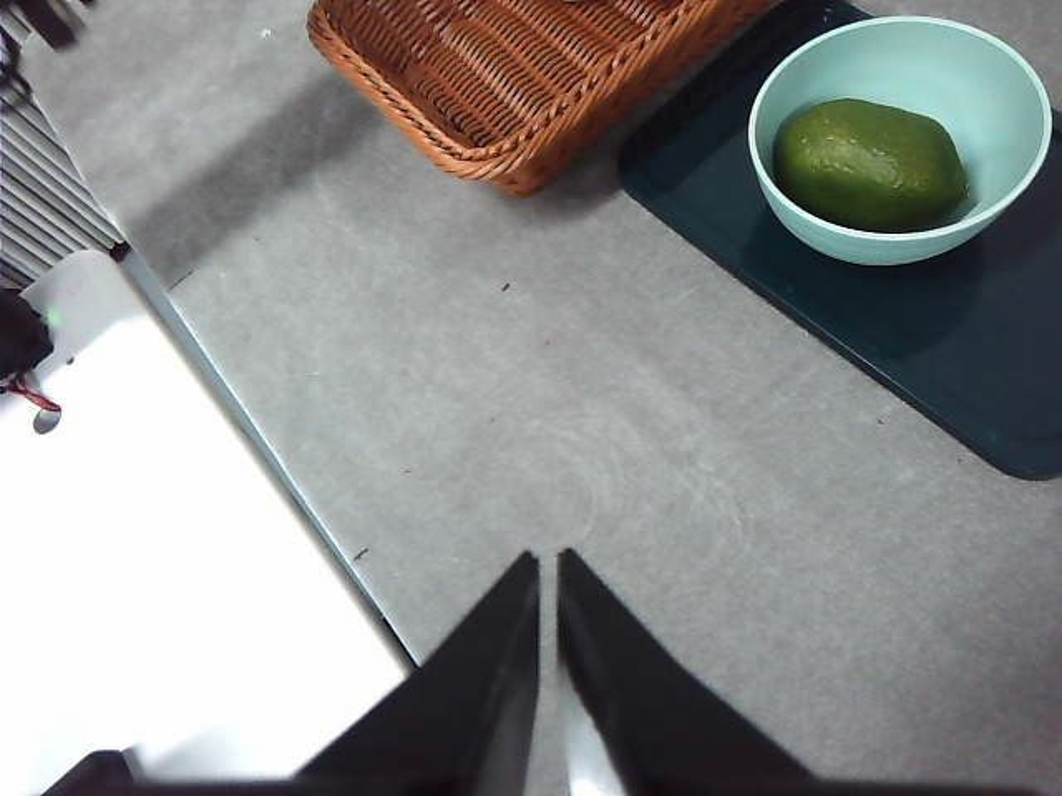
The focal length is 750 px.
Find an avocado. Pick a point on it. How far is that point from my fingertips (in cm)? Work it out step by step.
Where the fingertips would meet: at (550, 575), depth ~ 12.3 cm
Avocado: at (867, 163), depth ~ 32.2 cm
Forward = object depth - fingertip depth = 32.2 - 12.3 = 19.9 cm
Right of the fingertips ~ 13.7 cm
Down from the fingertips ~ -12.9 cm
Distance = sqrt(forward**2 + right**2 + down**2) = sqrt(19.9**2 + 13.7**2 + (-12.9)**2) = 27.4 cm
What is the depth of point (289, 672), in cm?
34.8
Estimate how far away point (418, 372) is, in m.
0.396
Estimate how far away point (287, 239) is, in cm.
45.4
